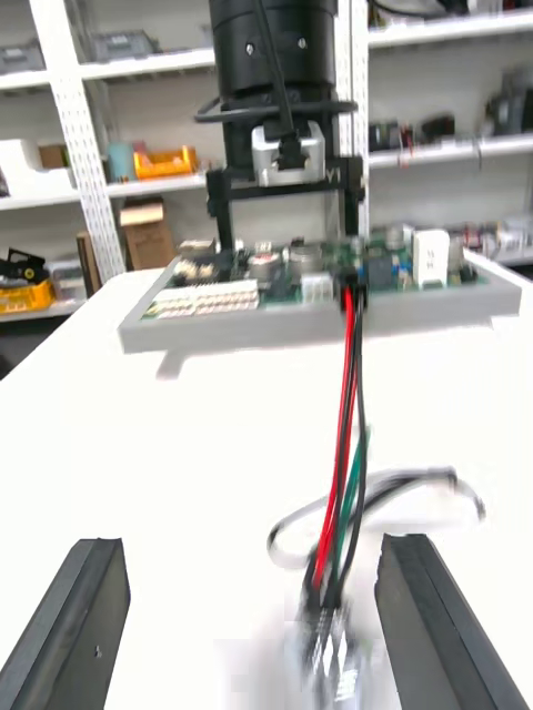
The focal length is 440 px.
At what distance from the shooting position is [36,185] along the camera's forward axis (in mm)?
2383

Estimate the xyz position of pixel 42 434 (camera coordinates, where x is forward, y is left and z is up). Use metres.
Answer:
(0.424, 0.215, -0.079)

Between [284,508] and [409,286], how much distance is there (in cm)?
17.4

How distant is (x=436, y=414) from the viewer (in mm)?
369

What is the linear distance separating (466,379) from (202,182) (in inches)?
87.35

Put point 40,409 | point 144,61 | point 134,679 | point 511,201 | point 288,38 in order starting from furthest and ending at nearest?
1. point 511,201
2. point 144,61
3. point 40,409
4. point 288,38
5. point 134,679

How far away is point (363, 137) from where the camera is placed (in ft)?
7.521

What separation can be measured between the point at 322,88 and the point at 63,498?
1.193ft

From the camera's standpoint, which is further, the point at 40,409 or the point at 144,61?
the point at 144,61

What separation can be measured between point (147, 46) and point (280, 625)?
2.545 meters

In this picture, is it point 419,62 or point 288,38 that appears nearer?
point 288,38

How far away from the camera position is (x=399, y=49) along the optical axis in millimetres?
2518

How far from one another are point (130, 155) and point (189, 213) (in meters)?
0.457

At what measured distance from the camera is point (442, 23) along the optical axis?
212.5 cm

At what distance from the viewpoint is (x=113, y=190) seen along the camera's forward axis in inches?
92.60

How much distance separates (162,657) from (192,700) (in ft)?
0.090

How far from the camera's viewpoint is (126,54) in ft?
6.864

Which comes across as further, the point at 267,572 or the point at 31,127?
the point at 31,127

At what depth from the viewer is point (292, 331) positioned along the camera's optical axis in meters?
0.217

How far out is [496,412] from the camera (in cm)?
36.6

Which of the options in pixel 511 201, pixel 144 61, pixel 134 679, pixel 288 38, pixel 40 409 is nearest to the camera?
pixel 134 679

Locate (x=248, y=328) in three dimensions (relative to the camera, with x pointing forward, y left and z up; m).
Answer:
(0.218, 0.007, 0.012)

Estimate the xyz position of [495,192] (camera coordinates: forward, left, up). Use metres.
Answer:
(2.764, -1.490, 1.033)
